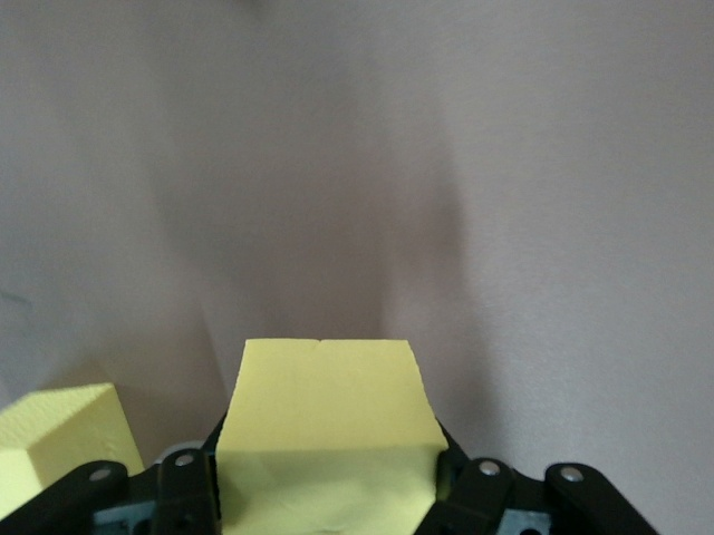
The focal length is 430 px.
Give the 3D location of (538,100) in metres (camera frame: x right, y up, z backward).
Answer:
(0.076, 0.073, -0.184)

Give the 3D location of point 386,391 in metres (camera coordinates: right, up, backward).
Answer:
(0.008, -0.037, -0.133)

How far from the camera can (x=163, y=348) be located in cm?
24.3

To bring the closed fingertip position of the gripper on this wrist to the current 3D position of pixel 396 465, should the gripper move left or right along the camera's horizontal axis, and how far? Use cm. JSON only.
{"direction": "right", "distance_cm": 2.0}

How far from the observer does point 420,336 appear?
0.219m

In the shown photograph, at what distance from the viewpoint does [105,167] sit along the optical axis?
220mm

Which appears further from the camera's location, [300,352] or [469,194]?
[469,194]

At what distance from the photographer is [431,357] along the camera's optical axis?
0.221 m

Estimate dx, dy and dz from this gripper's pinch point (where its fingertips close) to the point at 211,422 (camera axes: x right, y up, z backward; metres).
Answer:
(-0.077, -0.026, -0.087)

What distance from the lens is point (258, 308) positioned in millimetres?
228

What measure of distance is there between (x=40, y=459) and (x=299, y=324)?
13.9 cm

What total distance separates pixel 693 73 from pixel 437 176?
108 mm

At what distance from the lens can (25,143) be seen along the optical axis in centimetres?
22.3

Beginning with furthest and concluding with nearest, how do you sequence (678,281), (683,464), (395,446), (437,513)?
(683,464), (678,281), (395,446), (437,513)

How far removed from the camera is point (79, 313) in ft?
0.804

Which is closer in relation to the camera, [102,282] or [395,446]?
[395,446]

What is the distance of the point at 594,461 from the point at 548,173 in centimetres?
15.1

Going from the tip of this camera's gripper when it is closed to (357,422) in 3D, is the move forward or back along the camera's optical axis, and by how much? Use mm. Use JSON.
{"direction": "back", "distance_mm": 46}

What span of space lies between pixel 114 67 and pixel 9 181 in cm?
8.9

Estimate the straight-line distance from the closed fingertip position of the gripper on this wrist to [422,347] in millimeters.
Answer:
74

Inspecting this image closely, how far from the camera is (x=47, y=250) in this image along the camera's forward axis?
237mm

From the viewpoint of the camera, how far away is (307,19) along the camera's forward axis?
18.9 cm

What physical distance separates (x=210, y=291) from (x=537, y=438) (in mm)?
188

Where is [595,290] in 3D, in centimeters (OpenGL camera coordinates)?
(11.0, -0.8, -20.1)

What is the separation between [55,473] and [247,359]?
0.491 ft

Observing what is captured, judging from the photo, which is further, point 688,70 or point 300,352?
point 688,70

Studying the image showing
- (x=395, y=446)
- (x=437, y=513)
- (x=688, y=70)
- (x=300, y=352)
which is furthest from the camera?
(x=688, y=70)
